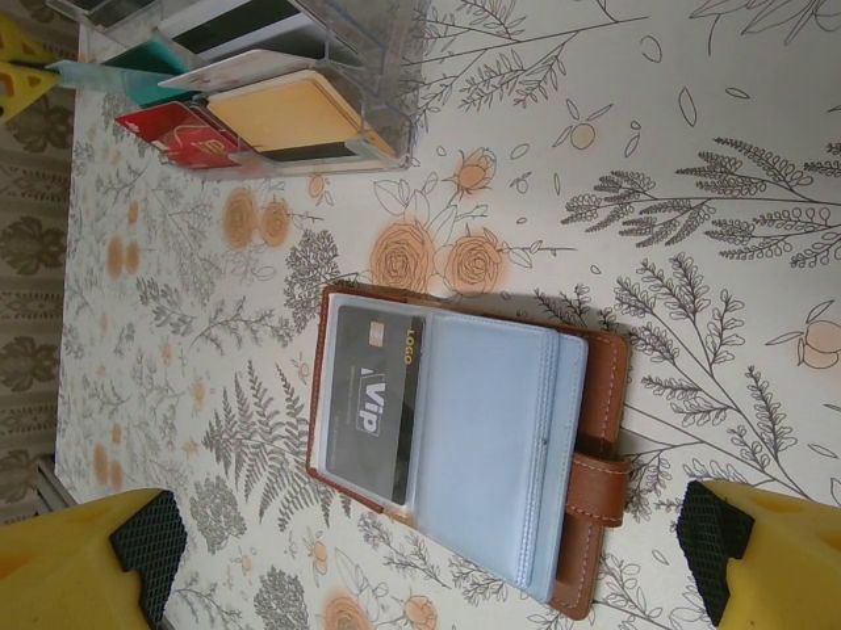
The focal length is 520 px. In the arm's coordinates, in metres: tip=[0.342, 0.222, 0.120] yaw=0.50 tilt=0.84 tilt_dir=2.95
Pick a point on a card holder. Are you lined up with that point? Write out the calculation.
Card holder: pixel (598, 433)
Spot straight below the gripper: (629, 430)
Offset right in the image ≈ -0.008 m
Offset up in the image ≈ 0.000 m
Image right, in the arm's axes = (cos(yaw), sin(yaw)) = (cos(0.50), sin(0.50)) = (0.878, 0.479)
Image up, in the arm's axes = (-sin(yaw), cos(yaw)) = (-0.479, 0.878)
Move = offset right * image right + offset up * image up = -0.008 * (0.878, 0.479) + 0.000 * (-0.479, 0.878) = (-0.007, -0.004) m
New position = tip + move = (0.342, 0.222) + (-0.007, -0.004) = (0.335, 0.218) m
Length of the move = sqrt((-0.007)^2 + (-0.004)^2) = 0.008 m
Lined up (within 0.02 m)? 0.008 < 0.02, so yes
